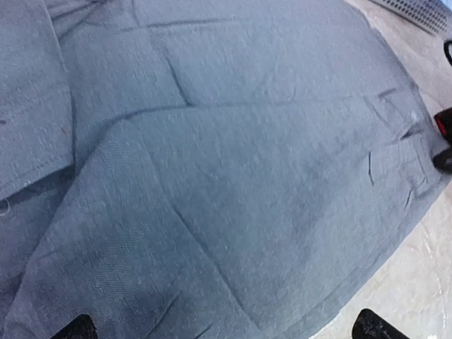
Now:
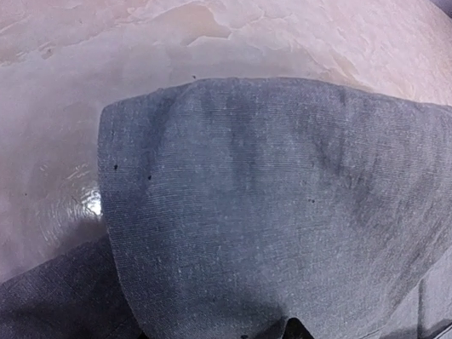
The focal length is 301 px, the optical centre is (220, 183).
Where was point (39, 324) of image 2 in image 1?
out of view
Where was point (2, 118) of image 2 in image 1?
out of view
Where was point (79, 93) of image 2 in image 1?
out of view
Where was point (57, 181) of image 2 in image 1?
out of view
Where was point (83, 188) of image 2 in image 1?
out of view
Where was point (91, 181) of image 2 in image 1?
out of view
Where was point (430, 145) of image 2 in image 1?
out of view
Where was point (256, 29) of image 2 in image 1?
out of view
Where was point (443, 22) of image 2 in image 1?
out of view
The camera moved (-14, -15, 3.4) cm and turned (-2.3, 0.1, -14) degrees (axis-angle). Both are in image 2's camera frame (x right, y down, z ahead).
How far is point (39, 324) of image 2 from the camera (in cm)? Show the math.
Match in image 1: out of view, so can't triangulate
Depth ~ 9.2 cm
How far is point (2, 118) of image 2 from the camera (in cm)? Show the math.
Match in image 1: out of view, so can't triangulate
Depth ~ 10.4 cm
